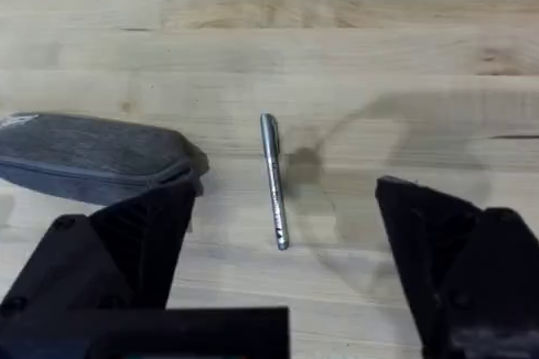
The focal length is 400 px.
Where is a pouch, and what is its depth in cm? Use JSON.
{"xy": [83, 159], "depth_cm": 36.6}
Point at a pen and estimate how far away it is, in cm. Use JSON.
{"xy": [269, 123], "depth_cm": 41.1}
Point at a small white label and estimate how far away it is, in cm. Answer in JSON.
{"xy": [19, 120], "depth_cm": 41.9}
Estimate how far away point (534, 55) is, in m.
0.376
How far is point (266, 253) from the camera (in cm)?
43.0
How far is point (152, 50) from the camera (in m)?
0.436
